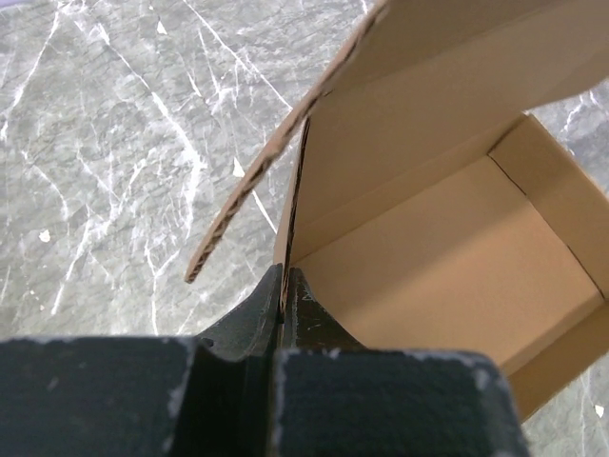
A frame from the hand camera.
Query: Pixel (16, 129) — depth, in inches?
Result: 13.7in
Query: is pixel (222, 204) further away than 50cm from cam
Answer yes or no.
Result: No
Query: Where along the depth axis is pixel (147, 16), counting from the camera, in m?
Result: 0.410m
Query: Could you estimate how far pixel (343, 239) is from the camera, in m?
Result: 0.340m
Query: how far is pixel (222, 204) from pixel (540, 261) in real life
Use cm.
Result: 30.7cm
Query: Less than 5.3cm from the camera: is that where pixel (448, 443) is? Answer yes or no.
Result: Yes
